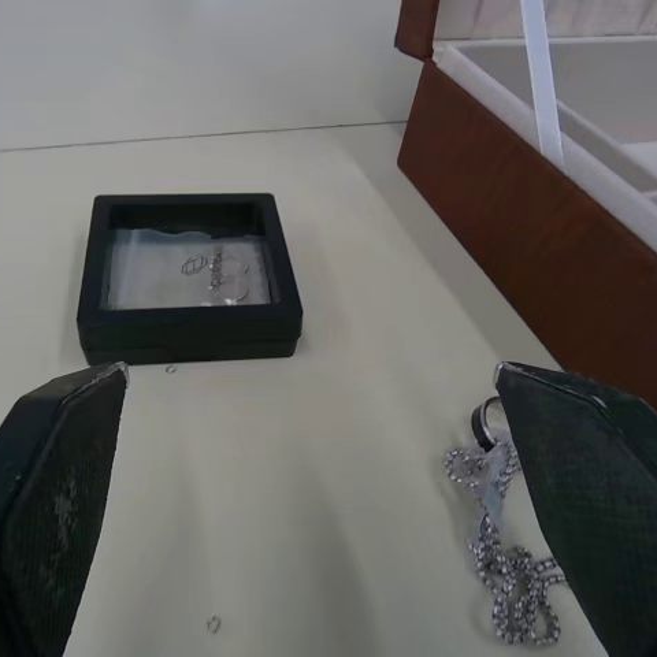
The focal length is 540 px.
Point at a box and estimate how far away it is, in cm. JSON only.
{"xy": [188, 274], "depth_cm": 19.5}
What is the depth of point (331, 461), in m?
0.154
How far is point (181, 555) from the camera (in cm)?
13.3
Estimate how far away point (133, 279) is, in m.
0.192
